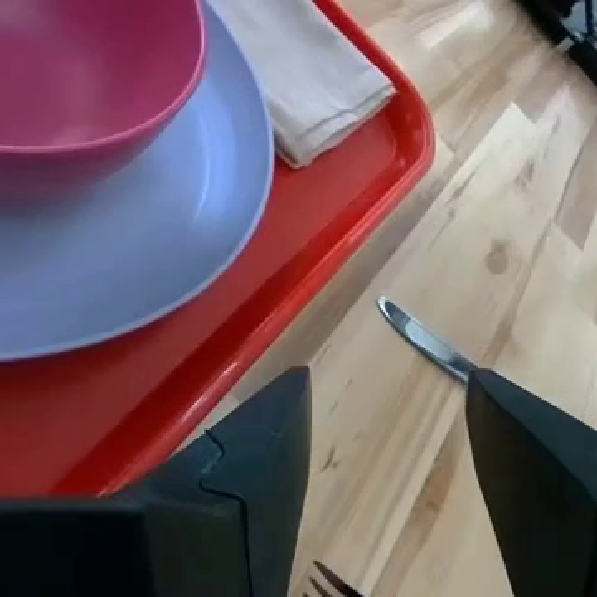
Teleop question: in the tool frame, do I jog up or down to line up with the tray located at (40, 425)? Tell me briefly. It's down in the gripper's frame.
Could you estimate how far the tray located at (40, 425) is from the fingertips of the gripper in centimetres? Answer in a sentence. The Euclidean distance from the gripper fingertips to the tray is 15.8 centimeters.
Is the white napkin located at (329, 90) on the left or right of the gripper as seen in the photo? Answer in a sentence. To line up with the white napkin, the gripper must shift left.
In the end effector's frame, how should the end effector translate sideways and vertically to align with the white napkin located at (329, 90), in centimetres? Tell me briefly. Move 2.4 centimeters to the left and 6.7 centimeters up.
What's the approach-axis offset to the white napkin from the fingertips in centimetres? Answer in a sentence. The remaining forward travel before the fingers are even with the white napkin is 29.4 centimeters.
